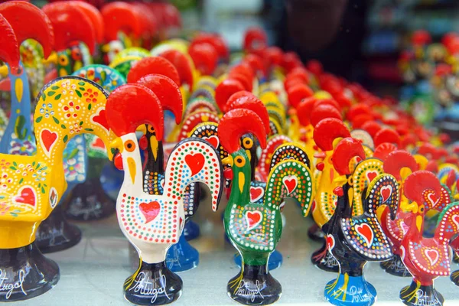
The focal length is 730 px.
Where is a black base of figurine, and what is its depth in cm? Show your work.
Position in the image: (89, 202)
Edge pixels: (64, 205), (112, 200)
Span in the image = √((112 - 64)² + (205 - 200)²) = 48 px
Physical span ≈ 2.9 cm
Depth = focal length · physical span / span in the image = 730 · 2.9 / 48 = 44.1 cm
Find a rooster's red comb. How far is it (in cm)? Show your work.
Position in the image: (134, 110)
Edge pixels: (107, 103), (163, 117)
Span in the image = √((163 - 107)² + (117 - 103)²) = 58 px
Physical span ≈ 2.6 cm
Depth = focal length · physical span / span in the image = 730 · 2.6 / 58 = 32.7 cm
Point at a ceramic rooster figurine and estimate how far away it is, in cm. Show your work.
Position in the image: (155, 151)
Edge pixels: (152, 56), (183, 271)
Span in the image = √((183 - 152)² + (271 - 56)²) = 217 px
Physical span ≈ 10.7 cm
Depth = focal length · physical span / span in the image = 730 · 10.7 / 217 = 36.0 cm
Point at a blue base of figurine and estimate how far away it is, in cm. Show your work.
Position in the image: (271, 262)
Edge pixels: (234, 259), (283, 260)
Span in the image = √((283 - 234)² + (260 - 259)²) = 49 px
Physical span ≈ 2.7 cm
Depth = focal length · physical span / span in the image = 730 · 2.7 / 49 = 40.2 cm
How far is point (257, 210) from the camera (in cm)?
34.8
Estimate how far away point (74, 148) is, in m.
0.388
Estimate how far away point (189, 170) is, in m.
0.339
